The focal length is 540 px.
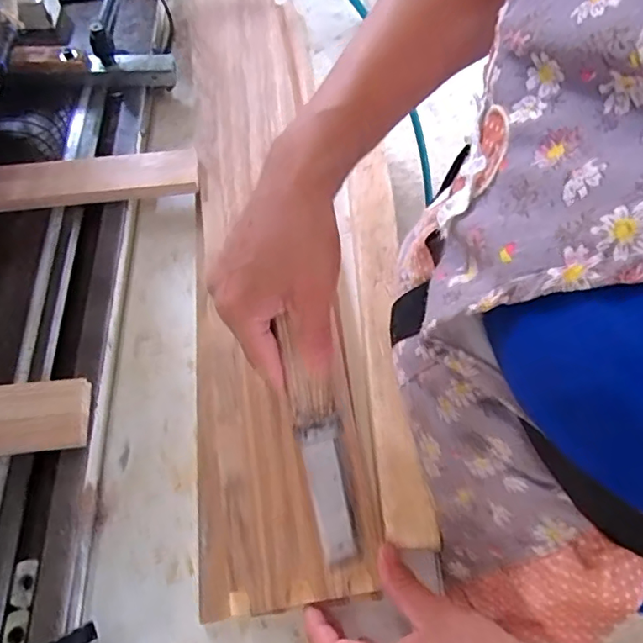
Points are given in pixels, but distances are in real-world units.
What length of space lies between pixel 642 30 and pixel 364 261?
31.1 centimetres

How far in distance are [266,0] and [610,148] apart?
0.566 meters

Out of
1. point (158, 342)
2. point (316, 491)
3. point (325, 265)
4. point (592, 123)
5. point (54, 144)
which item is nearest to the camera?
point (592, 123)

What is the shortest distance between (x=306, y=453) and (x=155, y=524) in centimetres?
14.0

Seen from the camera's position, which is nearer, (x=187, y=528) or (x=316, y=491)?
(x=316, y=491)

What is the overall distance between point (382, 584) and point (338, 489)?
0.069m

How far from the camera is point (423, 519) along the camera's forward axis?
0.372 meters

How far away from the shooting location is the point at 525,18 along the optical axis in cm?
21.4

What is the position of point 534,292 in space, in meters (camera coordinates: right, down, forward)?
(0.074, -0.010, 0.189)

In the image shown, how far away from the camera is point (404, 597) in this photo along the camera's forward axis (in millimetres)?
342

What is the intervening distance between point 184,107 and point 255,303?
1.208 ft

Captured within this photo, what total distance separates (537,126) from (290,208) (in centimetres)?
12.8

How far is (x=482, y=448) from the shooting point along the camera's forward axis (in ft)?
1.049

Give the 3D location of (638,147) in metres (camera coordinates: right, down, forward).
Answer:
(0.103, -0.057, 0.177)

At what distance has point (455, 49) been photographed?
304 millimetres

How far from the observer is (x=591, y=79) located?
0.626 ft

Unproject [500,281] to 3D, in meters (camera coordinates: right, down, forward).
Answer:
(0.068, -0.015, 0.205)

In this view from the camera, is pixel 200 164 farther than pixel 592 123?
Yes

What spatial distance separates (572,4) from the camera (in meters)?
0.197

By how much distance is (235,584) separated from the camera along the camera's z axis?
0.350 meters

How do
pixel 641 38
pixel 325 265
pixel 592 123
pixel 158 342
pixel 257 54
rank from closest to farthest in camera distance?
pixel 641 38, pixel 592 123, pixel 325 265, pixel 158 342, pixel 257 54

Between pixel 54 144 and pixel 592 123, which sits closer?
pixel 592 123

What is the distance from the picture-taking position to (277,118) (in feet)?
1.752
